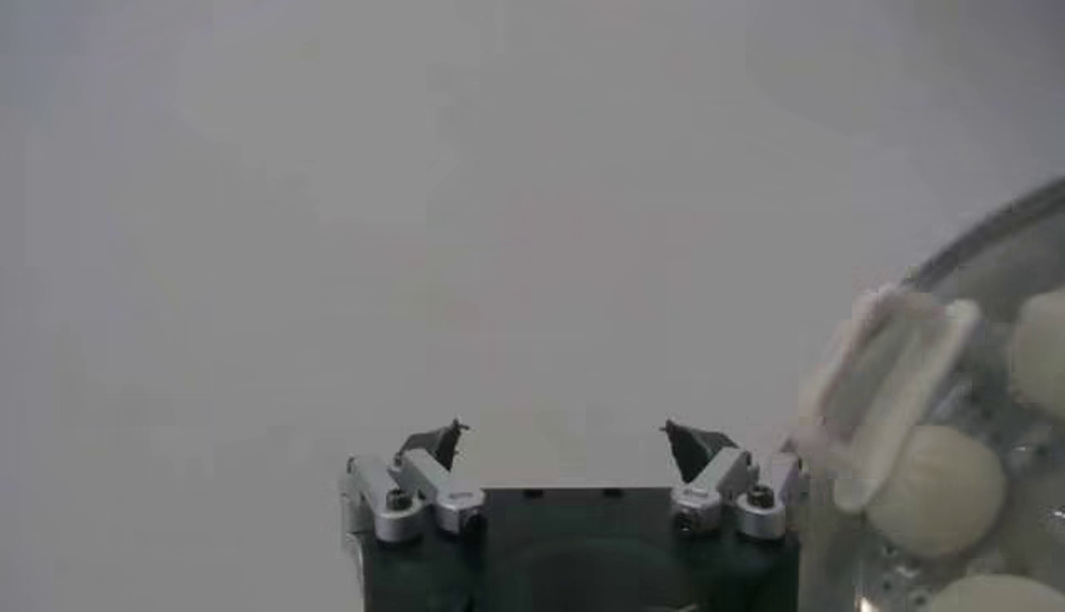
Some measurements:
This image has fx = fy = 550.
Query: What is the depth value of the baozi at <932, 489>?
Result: around 29.4 centimeters
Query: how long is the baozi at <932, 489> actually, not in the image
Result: around 7.5 centimeters
